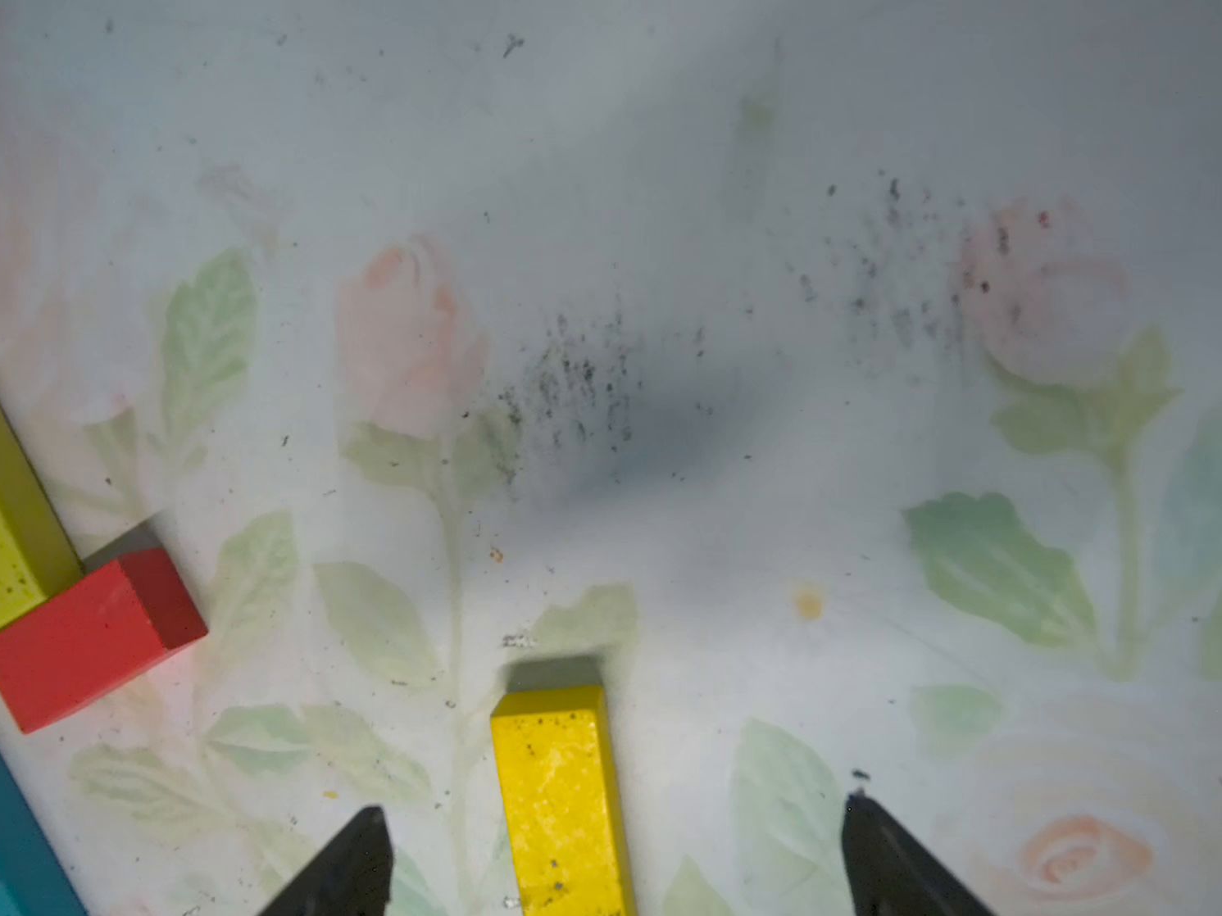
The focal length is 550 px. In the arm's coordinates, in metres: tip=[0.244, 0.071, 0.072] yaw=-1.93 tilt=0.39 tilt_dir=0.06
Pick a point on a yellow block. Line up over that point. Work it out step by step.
Yellow block: at (548, 728)
Going straight down, the gripper lands at: (636, 670)
Error right in the picture ~ -0.022 m
Error up in the picture ~ -0.010 m
Picture right, in the arm's axes = (cos(yaw), sin(yaw)) = (cos(-1.93), sin(-1.93)) = (-0.352, -0.936)
Picture up, in the arm's axes = (-sin(yaw), cos(yaw)) = (0.936, -0.352)
Move = error right * picture right + error up * picture up = -0.022 * (-0.352, -0.936) + (-0.010) * (0.936, -0.352) = (-0.002, 0.024) m
Goal = tip + move = (0.244, 0.071) + (-0.002, 0.024) = (0.242, 0.095) m
Length of the move = sqrt((-0.002)**2 + 0.024**2) = 0.024 m
Lined up before the move (within 0.02 m)? 0.024 >= 0.02, so no
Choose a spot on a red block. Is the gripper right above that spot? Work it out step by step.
Red block: at (95, 637)
Going straight down, the gripper lands at: (636, 670)
Error right in the picture ~ -0.158 m
Error up in the picture ~ 0.006 m
Picture right, in the arm's axes = (cos(yaw), sin(yaw)) = (cos(-1.93), sin(-1.93)) = (-0.352, -0.936)
Picture up, in the arm's axes = (-sin(yaw), cos(yaw)) = (0.936, -0.352)
Move = error right * picture right + error up * picture up = -0.158 * (-0.352, -0.936) + 0.006 * (0.936, -0.352) = (0.061, 0.146) m
Goal = tip + move = (0.244, 0.071) + (0.061, 0.146) = (0.305, 0.217) m
Length of the move = sqrt(0.061**2 + 0.146**2) = 0.158 m
Lined up (within 0.02 m)? 0.158 >= 0.02, so no
